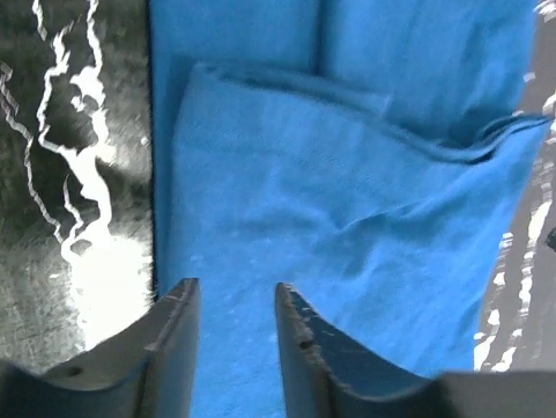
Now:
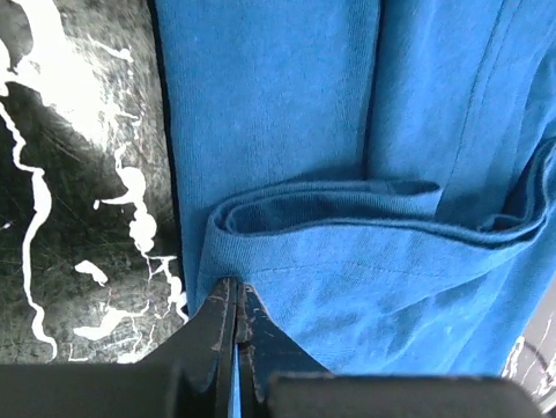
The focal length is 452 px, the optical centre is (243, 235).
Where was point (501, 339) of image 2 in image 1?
out of view
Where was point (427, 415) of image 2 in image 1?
on the gripper
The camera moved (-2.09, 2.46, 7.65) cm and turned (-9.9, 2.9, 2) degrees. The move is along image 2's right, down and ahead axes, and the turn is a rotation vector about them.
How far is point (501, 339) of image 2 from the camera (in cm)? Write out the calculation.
Same point in image 1: out of view, so can't triangulate
Depth ~ 27.3 cm
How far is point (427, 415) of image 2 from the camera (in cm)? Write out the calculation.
Same point in image 1: it moves with the camera, so can't triangulate
Depth ~ 3.2 cm
